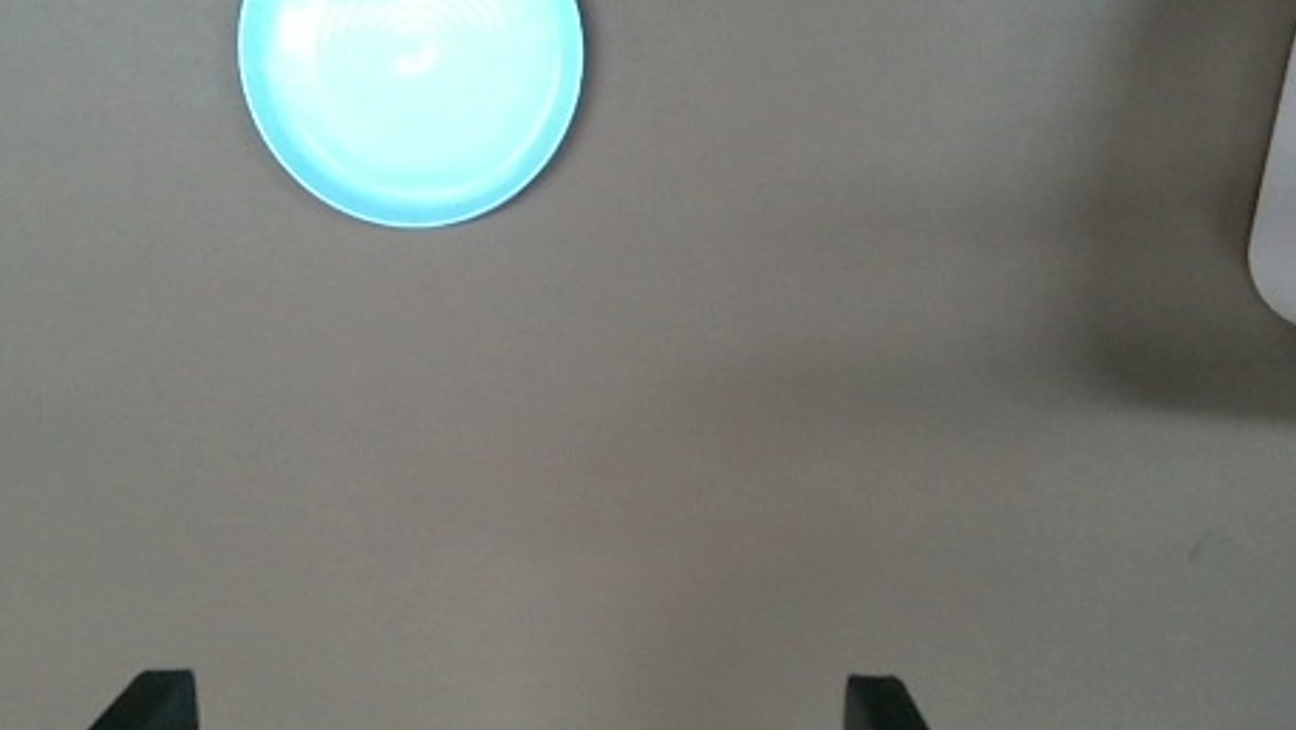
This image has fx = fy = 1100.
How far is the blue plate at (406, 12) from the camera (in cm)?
59.2
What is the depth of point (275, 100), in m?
0.596
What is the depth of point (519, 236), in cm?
62.0
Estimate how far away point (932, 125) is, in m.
0.599
